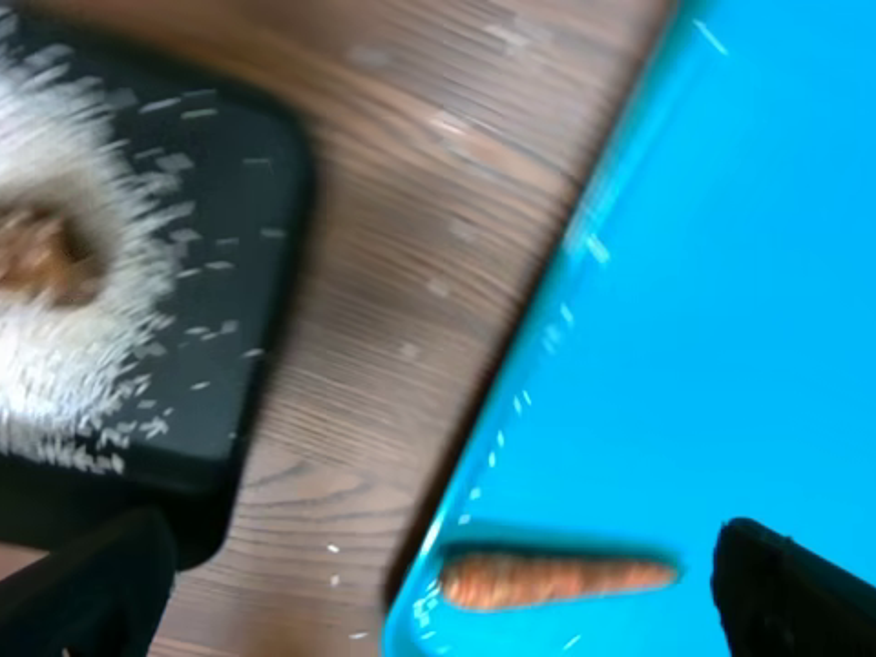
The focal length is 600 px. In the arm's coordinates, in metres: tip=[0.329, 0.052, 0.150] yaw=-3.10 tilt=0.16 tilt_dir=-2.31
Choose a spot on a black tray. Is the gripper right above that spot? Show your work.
Black tray: pixel (2, 499)
Where the gripper would land: (400, 285)
Gap right in the image ≈ -0.173 m
Gap up in the image ≈ -0.091 m
Image right, in the arm's axes = (cos(yaw), sin(yaw)) = (cos(-3.10), sin(-3.10)) = (-0.999, -0.042)
Image up, in the arm's axes = (-sin(yaw), cos(yaw)) = (0.042, -0.999)
Move = gap right · image right + gap up · image up = -0.173 · (-0.999, -0.042) + (-0.091) · (0.042, -0.999) = (0.169, 0.098) m
Target = tip + move = (0.329, 0.052) + (0.169, 0.098) = (0.498, 0.150) m
Distance to move = √(0.169² + 0.098²) = 0.195 m
Lined up (within 0.02 m)? 0.195 ≥ 0.02, so no
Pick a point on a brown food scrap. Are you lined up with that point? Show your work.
Brown food scrap: pixel (490, 583)
Where the gripper would land: (400, 285)
Gap right in the image ≈ 0.037 m
Gap up in the image ≈ -0.134 m
Image right, in the arm's axes = (cos(yaw), sin(yaw)) = (cos(-3.10), sin(-3.10)) = (-0.999, -0.042)
Image up, in the arm's axes = (-sin(yaw), cos(yaw)) = (0.042, -0.999)
Move = gap right · image right + gap up · image up = 0.037 · (-0.999, -0.042) + (-0.134) · (0.042, -0.999) = (-0.043, 0.132) m
Target = tip + move = (0.329, 0.052) + (-0.043, 0.132) = (0.286, 0.184) m
Distance to move = √((-0.043)² + 0.132²) = 0.139 m
Lined up (within 0.02 m)? 0.139 ≥ 0.02, so no
